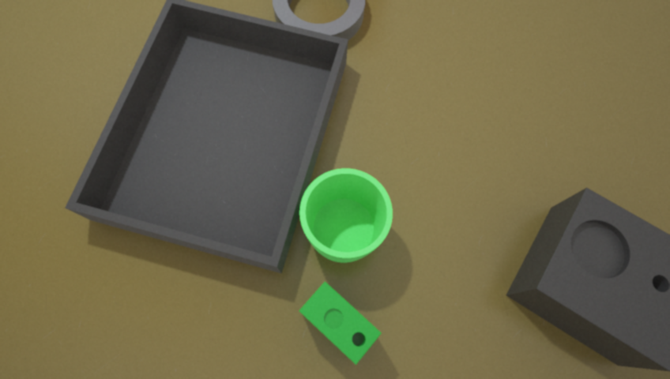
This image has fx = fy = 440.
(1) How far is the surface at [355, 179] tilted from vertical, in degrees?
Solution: 3
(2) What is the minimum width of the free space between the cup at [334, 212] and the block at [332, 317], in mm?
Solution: 22
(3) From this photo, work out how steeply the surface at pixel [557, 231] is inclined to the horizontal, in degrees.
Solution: 90
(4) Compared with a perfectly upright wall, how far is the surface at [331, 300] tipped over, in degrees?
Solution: 90
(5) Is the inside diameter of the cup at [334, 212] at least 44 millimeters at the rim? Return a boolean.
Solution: true
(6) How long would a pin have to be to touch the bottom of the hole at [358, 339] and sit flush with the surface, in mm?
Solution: 22
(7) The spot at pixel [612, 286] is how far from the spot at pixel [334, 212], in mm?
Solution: 261
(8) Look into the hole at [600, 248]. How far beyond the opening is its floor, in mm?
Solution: 8
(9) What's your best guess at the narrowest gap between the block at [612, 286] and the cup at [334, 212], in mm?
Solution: 135
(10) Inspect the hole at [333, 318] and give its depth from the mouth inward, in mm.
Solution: 3
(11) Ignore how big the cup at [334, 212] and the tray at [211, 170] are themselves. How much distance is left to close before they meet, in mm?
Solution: 7
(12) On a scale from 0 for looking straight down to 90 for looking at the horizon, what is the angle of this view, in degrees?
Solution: 18
